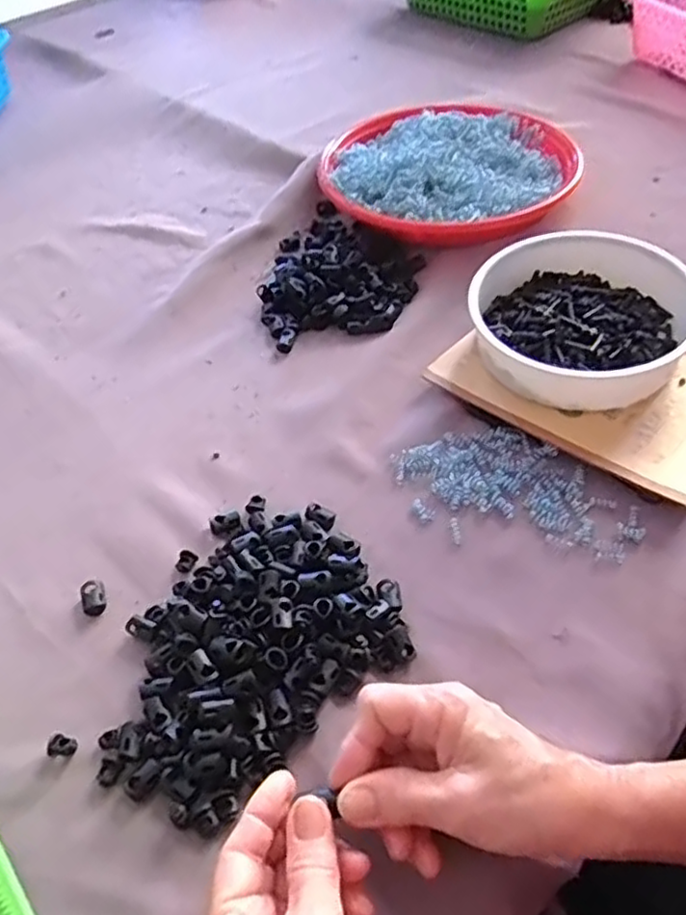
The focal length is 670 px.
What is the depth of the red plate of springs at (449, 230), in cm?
68.2
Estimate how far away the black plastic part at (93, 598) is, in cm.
41.8
